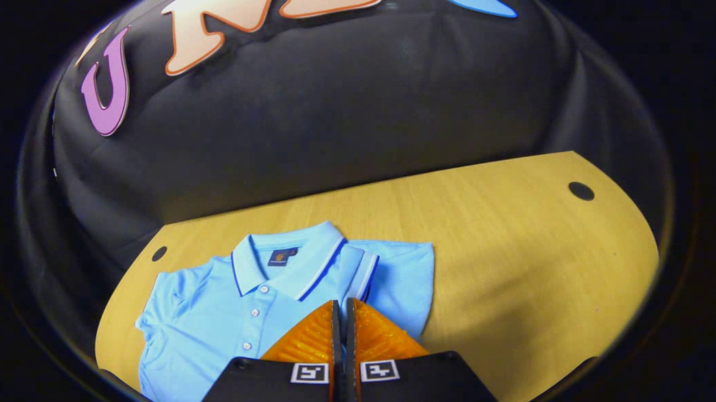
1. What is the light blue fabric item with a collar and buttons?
It is a polo shirt.
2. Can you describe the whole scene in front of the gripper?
A light blue polo shirt lies partly folded on a pale wooden table, with an orange-tipped gripper reaching in from the bottom edge. Behind the table is a black covering with large colourful letters on it. The view is rounded and dark at the edges, as if through a wide-angle lens.
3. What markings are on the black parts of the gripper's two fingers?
Each one has a square black-and-white marker on it.
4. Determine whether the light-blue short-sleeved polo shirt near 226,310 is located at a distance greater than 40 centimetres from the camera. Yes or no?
no
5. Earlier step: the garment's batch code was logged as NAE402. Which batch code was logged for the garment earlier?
The logged batch code was NAE402.
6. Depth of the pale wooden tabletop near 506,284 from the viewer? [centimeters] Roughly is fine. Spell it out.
sixteen centimetres
